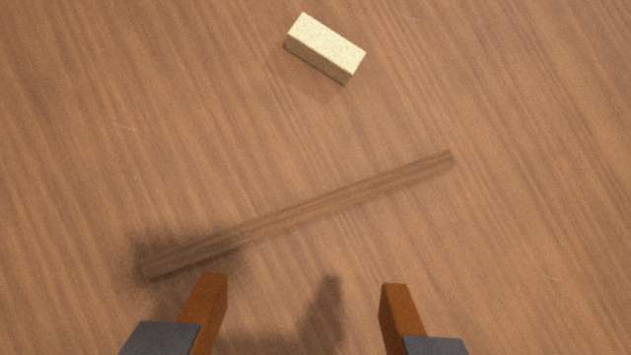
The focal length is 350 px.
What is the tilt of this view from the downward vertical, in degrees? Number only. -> 14
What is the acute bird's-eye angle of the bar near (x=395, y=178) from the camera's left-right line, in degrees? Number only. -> 21
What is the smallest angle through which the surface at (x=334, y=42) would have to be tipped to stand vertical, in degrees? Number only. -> 90
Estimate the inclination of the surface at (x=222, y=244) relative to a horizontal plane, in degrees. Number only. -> 0
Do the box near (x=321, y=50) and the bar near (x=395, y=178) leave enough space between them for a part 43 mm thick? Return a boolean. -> true
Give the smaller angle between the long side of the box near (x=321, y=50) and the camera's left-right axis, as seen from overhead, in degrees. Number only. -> 30
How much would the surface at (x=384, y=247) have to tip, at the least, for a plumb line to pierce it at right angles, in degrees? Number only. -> 0
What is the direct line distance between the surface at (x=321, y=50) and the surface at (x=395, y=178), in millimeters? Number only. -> 112
